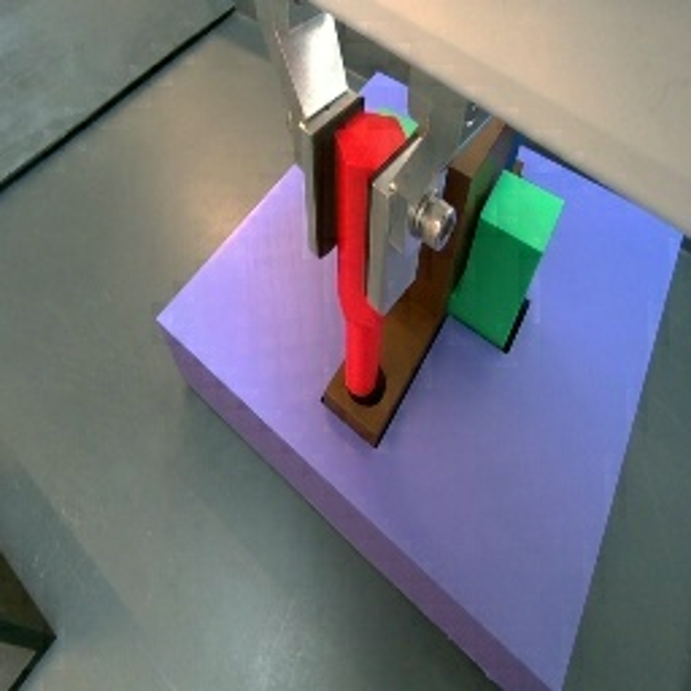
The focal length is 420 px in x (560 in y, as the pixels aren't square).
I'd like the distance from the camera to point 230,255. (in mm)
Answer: Close to 254 mm.
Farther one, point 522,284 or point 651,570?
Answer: Point 651,570 is farther.
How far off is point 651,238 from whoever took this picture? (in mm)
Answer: 259 mm, roughly.
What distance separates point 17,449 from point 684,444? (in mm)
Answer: Looks like 414 mm.
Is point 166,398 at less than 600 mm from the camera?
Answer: Yes
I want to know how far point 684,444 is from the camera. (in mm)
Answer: I'd estimate 259 mm.
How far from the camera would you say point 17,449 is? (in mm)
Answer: Looks like 259 mm.
